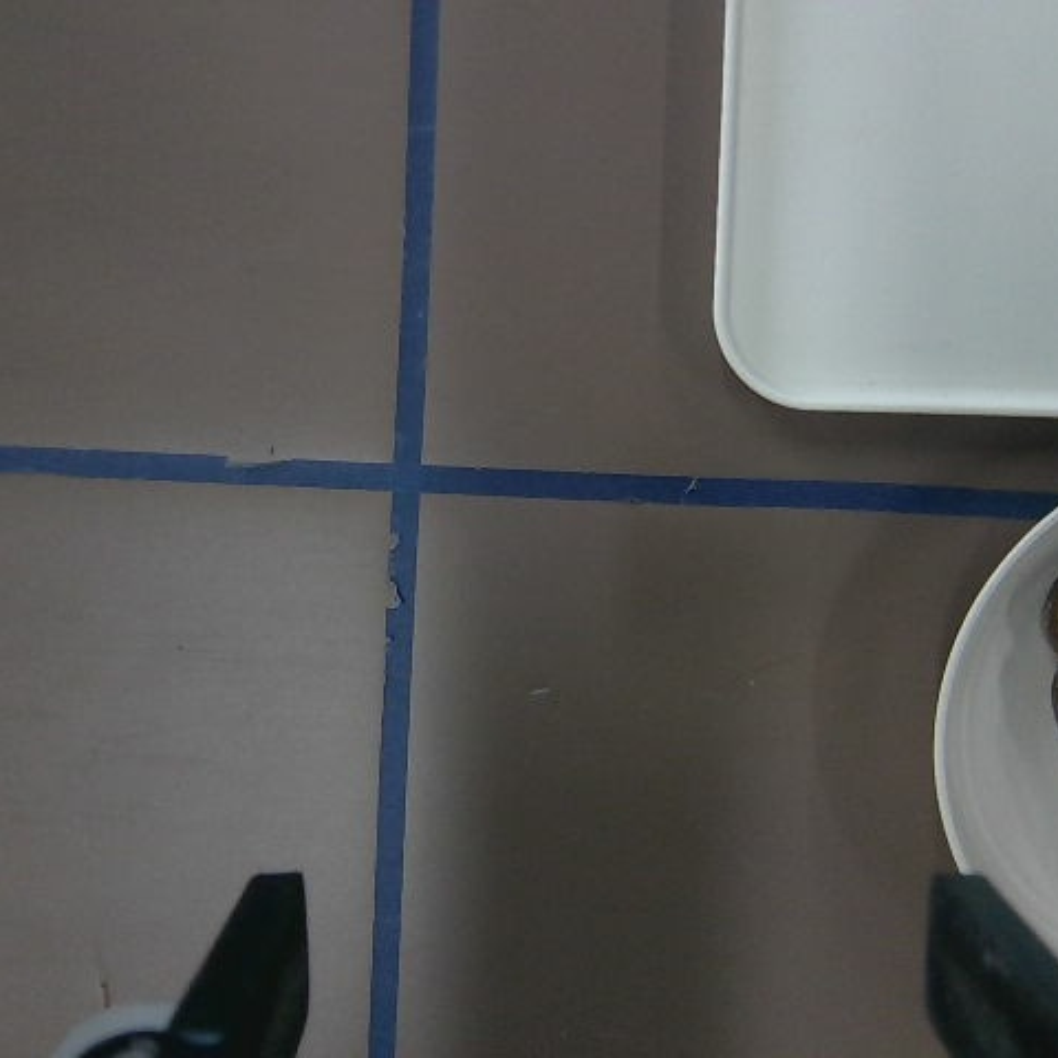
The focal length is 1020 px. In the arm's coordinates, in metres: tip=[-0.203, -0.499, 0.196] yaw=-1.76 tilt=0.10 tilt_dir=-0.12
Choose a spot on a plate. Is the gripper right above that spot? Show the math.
Plate: pixel (1017, 821)
Spot straight below the gripper: (575, 688)
Offset right in the picture ≈ 0.153 m
Offset up in the picture ≈ -0.048 m
Picture right, in the arm's axes = (cos(yaw), sin(yaw)) = (cos(-1.76), sin(-1.76)) = (-0.188, -0.982)
Picture up, in the arm's axes = (-sin(yaw), cos(yaw)) = (0.982, -0.188)
Move = offset right · picture right + offset up · picture up = 0.153 · (-0.188, -0.982) + (-0.048) · (0.982, -0.188) = (-0.076, -0.141) m
Target = tip + move = (-0.203, -0.499) + (-0.076, -0.141) = (-0.279, -0.640) m
Length of the move = √((-0.076)² + (-0.141)²) = 0.160 m
Lined up (within 0.02 m)? 0.160 ≥ 0.02, so no
